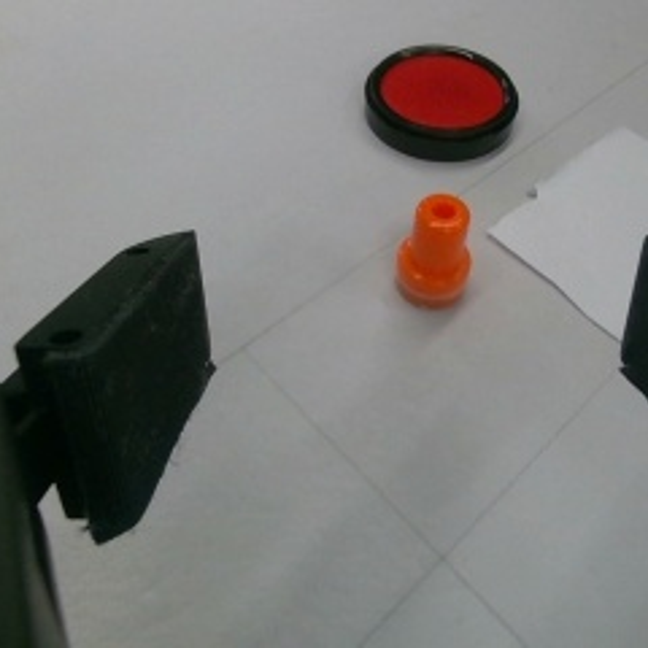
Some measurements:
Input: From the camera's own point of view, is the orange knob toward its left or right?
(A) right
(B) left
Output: A
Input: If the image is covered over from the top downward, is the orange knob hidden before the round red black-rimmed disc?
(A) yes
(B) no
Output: B
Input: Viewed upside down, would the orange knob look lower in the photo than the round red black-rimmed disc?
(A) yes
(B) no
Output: B
